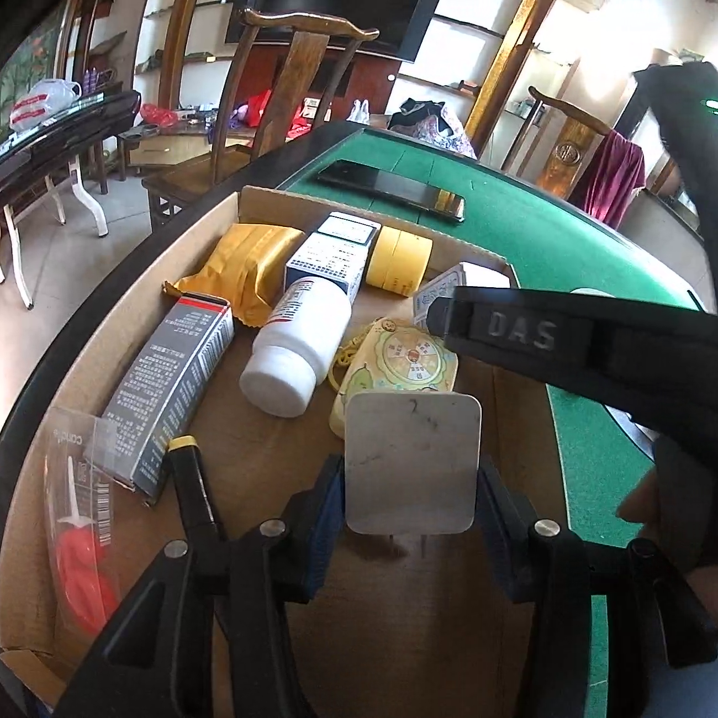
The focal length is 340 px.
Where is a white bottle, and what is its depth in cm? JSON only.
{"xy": [297, 342], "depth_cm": 12.6}
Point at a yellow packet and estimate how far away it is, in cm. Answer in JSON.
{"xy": [242, 273], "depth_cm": 15.0}
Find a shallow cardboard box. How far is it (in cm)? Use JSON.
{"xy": [401, 634], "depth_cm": 10.1}
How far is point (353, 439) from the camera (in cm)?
10.4
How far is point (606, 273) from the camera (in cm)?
39.5
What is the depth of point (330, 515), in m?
0.088
